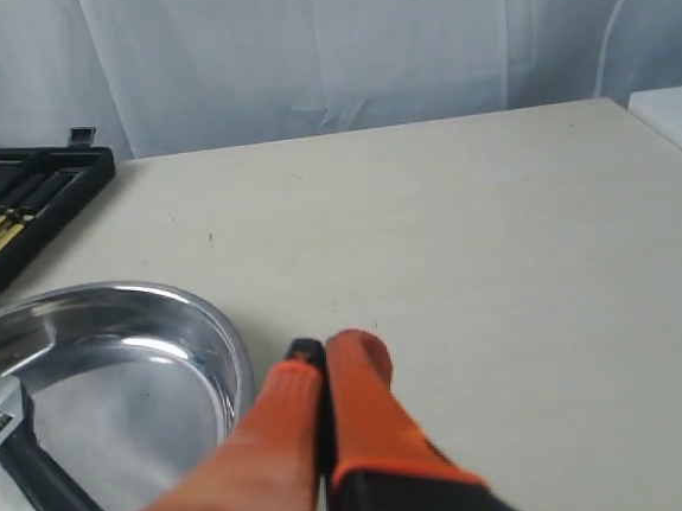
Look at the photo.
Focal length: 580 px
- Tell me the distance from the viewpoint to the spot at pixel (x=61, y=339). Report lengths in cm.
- approximately 40.5 cm
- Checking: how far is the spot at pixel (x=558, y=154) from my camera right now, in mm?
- approximately 563 mm
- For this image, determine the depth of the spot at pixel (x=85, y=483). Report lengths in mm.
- approximately 323 mm
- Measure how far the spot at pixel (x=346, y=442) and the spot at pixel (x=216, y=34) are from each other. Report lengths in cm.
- approximately 63.8 cm
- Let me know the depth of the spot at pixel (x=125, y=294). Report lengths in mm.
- approximately 400 mm
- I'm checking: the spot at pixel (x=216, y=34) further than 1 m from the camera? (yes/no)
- no
